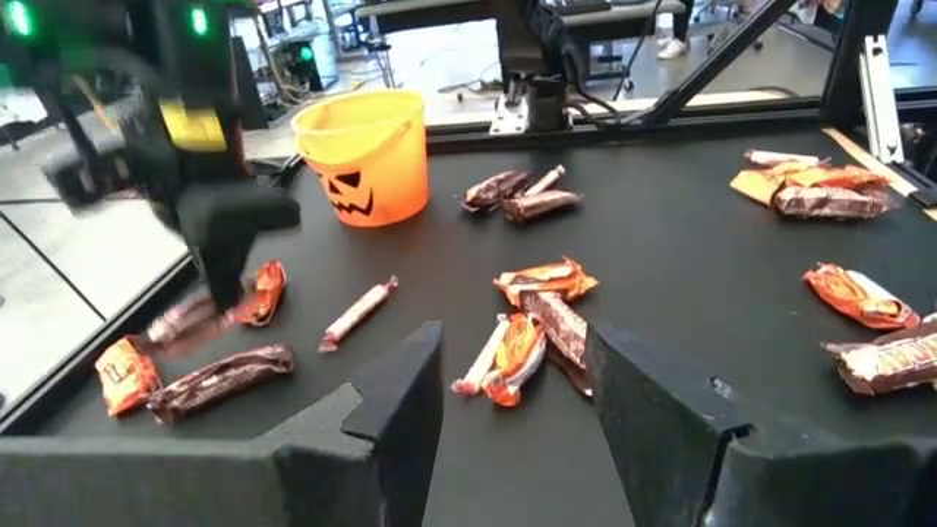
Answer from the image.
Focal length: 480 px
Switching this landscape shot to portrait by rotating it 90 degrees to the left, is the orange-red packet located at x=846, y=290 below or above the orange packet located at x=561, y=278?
above
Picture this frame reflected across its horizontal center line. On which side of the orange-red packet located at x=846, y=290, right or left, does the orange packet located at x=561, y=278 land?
left
